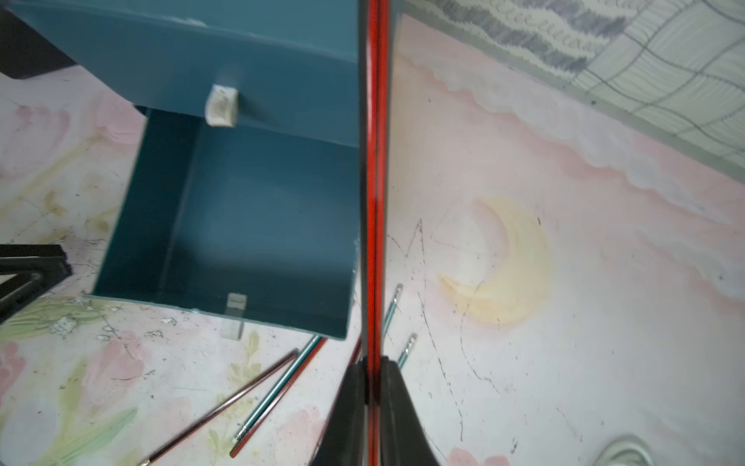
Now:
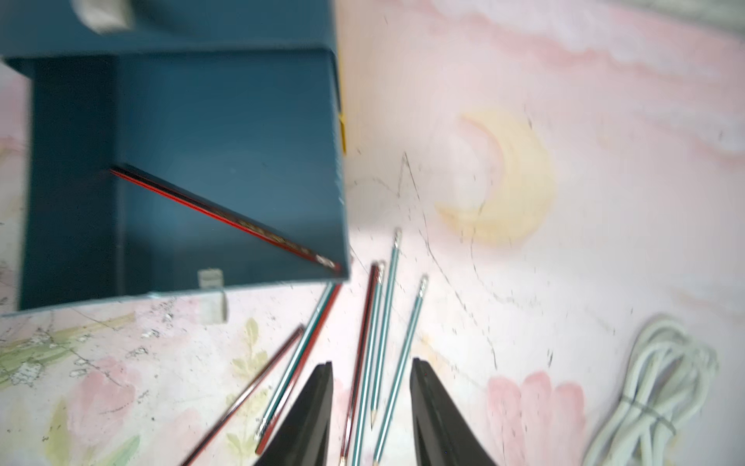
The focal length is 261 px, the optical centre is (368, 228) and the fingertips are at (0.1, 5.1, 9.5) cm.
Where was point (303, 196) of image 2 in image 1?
[324, 247]
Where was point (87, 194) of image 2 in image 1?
[158, 207]
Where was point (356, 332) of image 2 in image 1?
[342, 370]
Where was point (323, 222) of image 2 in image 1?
[335, 274]
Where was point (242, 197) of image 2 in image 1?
[275, 235]
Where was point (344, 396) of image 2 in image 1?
[318, 425]
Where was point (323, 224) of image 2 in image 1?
[335, 275]
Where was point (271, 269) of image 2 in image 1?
[284, 301]
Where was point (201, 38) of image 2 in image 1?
[279, 127]
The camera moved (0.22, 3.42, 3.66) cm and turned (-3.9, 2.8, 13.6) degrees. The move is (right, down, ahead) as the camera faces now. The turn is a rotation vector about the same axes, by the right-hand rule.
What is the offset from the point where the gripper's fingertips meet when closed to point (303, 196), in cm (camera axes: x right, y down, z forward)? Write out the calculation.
Match in image 1: (324, 247)
Lens distortion: small, but non-square pixels can throw off triangulation
Depth ≈ 21.0 cm
Right of the camera ≈ -5.2 cm
Down from the camera ≈ -2.4 cm
Offset = (right, down, depth) − fingertips = (-5.2, -2.4, 21.0) − (0.1, 5.1, 9.5) = (-5.3, -7.5, 11.5) cm
Between the fingers? no
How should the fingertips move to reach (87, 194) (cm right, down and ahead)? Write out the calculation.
Match in image 1: (158, 207)
Lens distortion: small
Without the rotation = (158, 207) rotated by (3.9, -2.8, -13.6) degrees = (135, 242)
Shift in x = 135 − 87 = 48 px
Pixels from centre = 135 − 368 = -233 px
Depth = (focal length × move right − pixels from centre × move ahead) ÷ shift = (261 × 0.22 − (-233) × 3.66) ÷ 48 = (57.42 − (-852.78)) ÷ 48 = 910.2 ÷ 48 = 19.0 cm
Right of the camera ≈ -20.6 cm
Down from the camera ≈ -2.2 cm
Offset = (right, down, depth) − fingertips = (-20.6, -2.2, 19.0) − (0.1, 5.1, 9.5) = (-20.7, -7.3, 9.5) cm
Between the fingers? no
